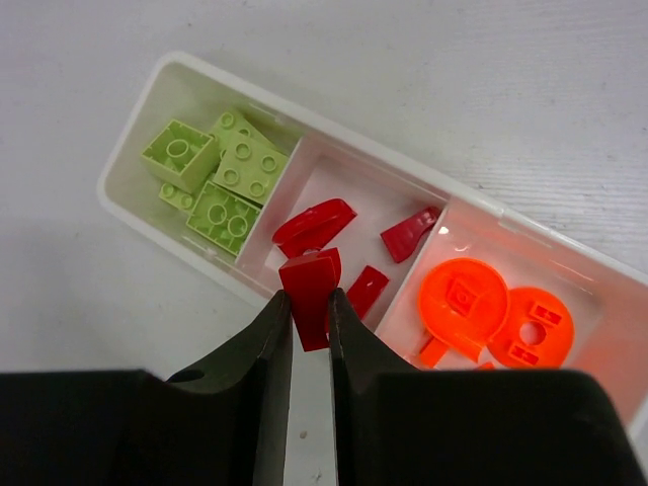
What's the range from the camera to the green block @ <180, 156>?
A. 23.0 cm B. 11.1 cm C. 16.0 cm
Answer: A.
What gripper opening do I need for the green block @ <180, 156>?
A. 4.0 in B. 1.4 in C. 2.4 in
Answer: B.
